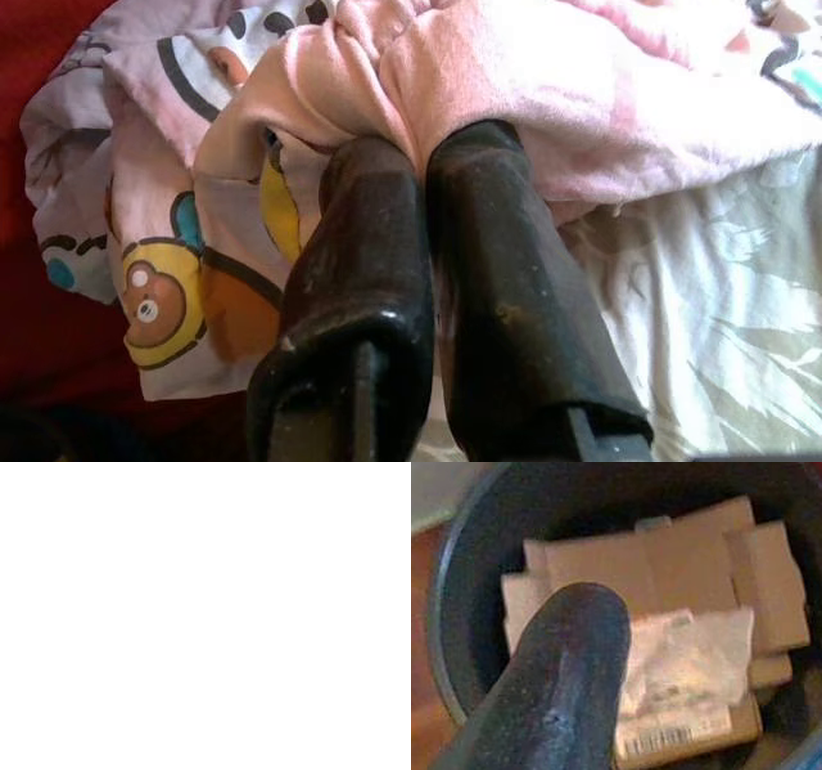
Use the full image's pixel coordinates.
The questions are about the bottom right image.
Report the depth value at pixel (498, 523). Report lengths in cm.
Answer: 47.8 cm.
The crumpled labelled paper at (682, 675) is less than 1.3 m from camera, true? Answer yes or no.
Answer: Yes.
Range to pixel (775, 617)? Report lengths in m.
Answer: 0.484 m.
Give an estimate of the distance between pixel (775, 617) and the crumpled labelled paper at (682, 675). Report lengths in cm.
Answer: 9.5 cm.
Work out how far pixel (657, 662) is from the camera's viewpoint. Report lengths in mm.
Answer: 531 mm.
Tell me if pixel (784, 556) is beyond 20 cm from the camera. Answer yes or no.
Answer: Yes.
